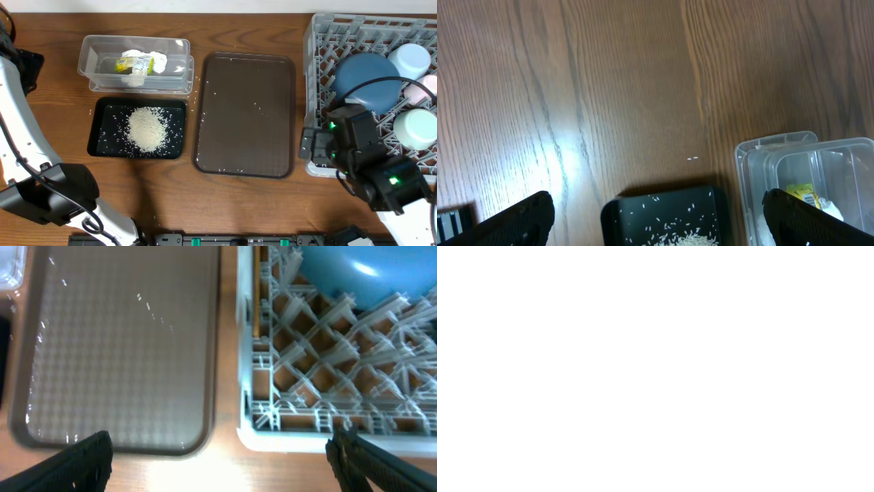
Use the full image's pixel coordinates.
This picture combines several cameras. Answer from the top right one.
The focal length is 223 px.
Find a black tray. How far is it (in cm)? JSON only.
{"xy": [662, 209], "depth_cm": 36.1}
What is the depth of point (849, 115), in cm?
37.8
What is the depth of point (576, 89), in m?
0.36
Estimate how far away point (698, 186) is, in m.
0.36
